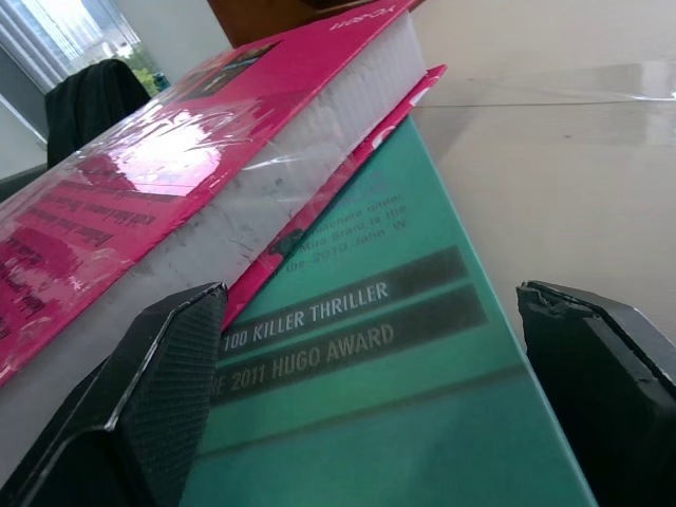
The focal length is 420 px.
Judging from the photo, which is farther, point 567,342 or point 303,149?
point 303,149

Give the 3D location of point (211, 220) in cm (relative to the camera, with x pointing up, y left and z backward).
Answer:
(0.9, 3.3, -11.2)

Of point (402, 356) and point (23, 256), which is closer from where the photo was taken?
point (402, 356)

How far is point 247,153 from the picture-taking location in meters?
0.117

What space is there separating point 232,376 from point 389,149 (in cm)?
9.9

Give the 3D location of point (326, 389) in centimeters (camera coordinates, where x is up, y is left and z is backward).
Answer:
(-2.8, 0.1, -8.6)

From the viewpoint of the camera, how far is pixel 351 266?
11.0 cm

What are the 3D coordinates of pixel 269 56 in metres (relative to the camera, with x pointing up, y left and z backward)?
(0.105, 0.034, -0.219)

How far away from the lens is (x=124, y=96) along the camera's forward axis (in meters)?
0.912

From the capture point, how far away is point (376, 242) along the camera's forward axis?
113mm

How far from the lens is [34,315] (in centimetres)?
10.6

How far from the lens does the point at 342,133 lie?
14.5cm

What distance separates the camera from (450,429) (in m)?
0.070

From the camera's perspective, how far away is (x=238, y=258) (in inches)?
4.63

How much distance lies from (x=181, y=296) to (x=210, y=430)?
0.031 metres

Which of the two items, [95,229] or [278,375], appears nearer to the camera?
[278,375]

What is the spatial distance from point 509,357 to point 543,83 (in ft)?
0.504

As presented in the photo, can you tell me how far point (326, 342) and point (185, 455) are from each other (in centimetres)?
3.6

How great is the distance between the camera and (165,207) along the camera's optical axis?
0.376ft

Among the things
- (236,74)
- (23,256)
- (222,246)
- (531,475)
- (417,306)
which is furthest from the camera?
(236,74)

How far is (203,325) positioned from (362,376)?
0.034 meters

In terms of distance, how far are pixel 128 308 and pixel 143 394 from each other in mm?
39

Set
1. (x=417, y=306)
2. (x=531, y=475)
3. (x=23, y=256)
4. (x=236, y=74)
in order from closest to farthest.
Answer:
(x=531, y=475) < (x=417, y=306) < (x=23, y=256) < (x=236, y=74)
